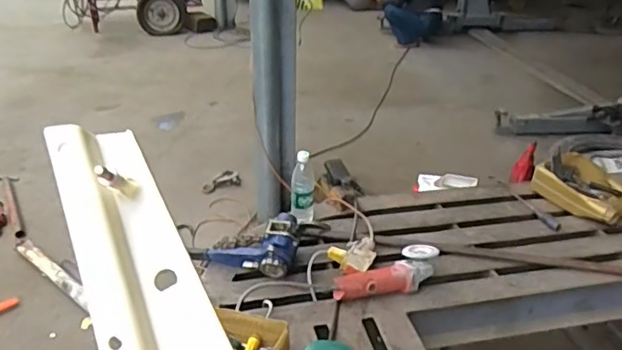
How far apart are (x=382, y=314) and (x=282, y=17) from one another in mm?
1408

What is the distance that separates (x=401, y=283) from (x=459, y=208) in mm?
504

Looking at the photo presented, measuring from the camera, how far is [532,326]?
154.5cm

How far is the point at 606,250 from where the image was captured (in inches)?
63.39

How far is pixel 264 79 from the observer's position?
2339 millimetres

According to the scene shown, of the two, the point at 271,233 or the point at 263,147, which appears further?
the point at 263,147

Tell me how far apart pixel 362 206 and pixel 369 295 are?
0.485 metres

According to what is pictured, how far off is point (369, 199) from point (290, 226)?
0.496m

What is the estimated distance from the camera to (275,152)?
251.4cm

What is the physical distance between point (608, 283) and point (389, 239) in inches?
22.75

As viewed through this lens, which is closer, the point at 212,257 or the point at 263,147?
the point at 212,257

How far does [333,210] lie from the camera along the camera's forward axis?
5.790 feet

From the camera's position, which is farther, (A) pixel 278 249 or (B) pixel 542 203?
(B) pixel 542 203

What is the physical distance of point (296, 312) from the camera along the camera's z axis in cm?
134.8

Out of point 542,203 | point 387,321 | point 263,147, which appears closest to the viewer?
point 387,321

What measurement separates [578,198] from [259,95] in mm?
1275

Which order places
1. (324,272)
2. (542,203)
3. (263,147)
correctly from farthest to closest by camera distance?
(263,147) → (542,203) → (324,272)

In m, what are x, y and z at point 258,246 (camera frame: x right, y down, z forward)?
(-0.138, 0.187, 1.484)

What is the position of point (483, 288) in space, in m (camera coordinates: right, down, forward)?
(0.446, 0.295, 1.472)

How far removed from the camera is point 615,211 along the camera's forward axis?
1.686 meters

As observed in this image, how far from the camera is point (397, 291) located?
1.393 meters

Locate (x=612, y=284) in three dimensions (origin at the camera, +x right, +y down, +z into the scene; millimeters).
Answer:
(791, 288, 1490)

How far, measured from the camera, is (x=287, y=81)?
2.414 m
